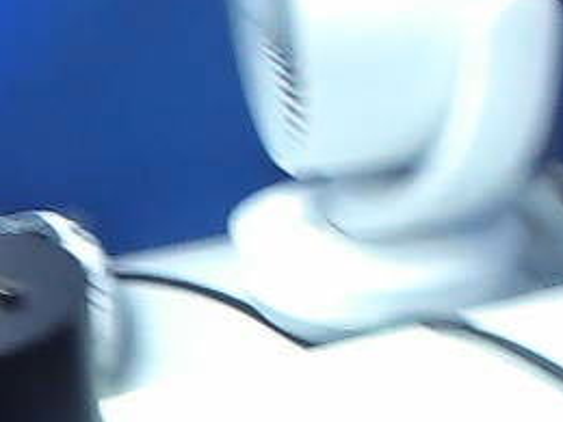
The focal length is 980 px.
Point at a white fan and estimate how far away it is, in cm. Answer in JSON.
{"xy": [399, 35], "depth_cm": 55.3}
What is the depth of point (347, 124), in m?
0.588
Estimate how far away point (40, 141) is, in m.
0.749
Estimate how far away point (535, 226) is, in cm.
80.8
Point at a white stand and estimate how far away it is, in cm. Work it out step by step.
Location: (312, 273)
Edges: (235, 244), (516, 283)
Size in pixels = sqrt((516 - 235)**2 + (283 - 244)**2) = 284 px
Real size ~ 20.2 cm
Distance = focal length * real size / size in pixels = 980 * 20.2 / 284 = 69.7 cm
